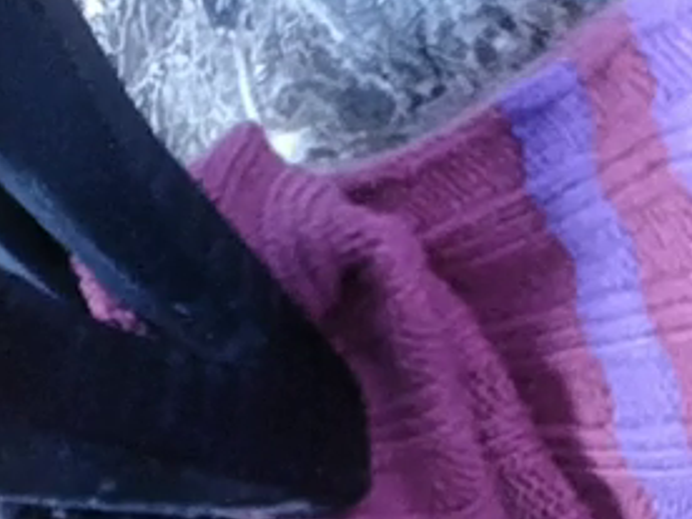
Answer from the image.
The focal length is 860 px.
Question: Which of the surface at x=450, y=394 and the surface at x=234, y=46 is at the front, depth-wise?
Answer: the surface at x=450, y=394

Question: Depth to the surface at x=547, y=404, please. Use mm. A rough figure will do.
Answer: 82 millimeters

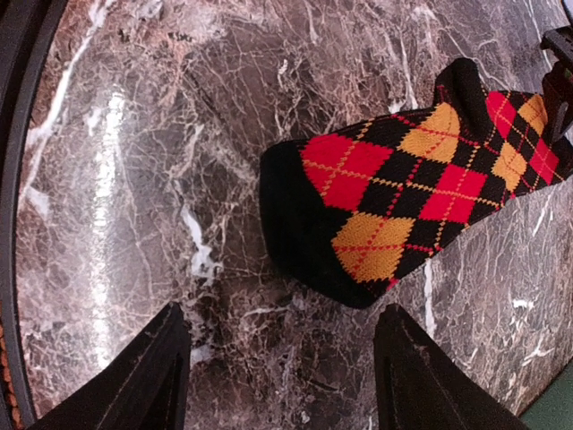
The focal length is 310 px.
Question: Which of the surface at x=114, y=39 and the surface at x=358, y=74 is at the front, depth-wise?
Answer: the surface at x=114, y=39

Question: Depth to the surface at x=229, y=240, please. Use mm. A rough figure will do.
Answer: 123 millimeters

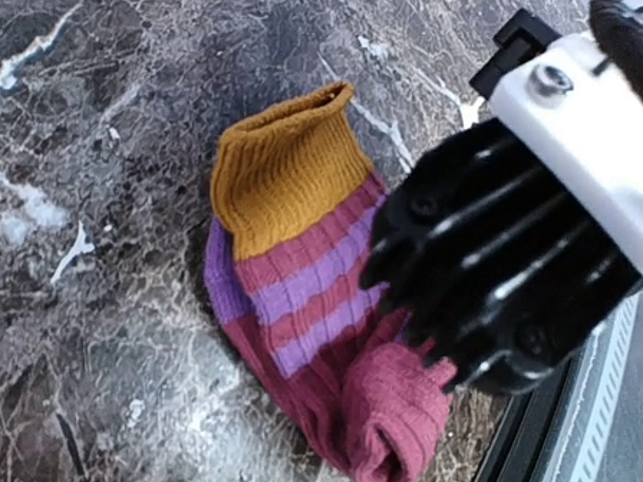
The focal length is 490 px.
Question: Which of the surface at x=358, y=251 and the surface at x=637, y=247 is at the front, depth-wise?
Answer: the surface at x=637, y=247

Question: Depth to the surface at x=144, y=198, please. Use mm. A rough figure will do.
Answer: 136 millimeters

